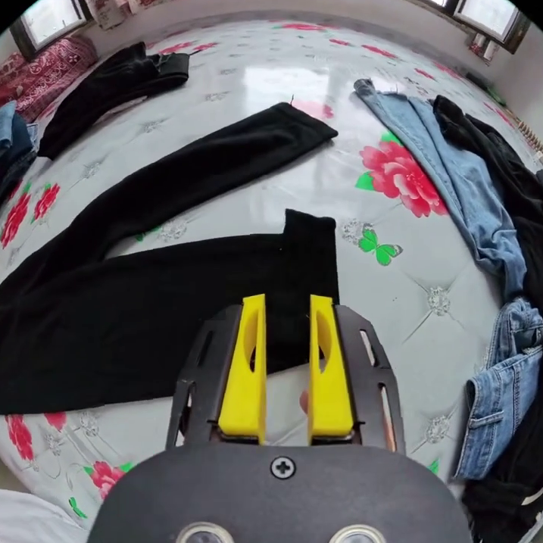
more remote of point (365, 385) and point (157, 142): Point (157, 142)
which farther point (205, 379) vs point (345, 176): Point (345, 176)
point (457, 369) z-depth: 5.7 inches
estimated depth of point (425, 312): 6.5 inches
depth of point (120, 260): 6.9 inches
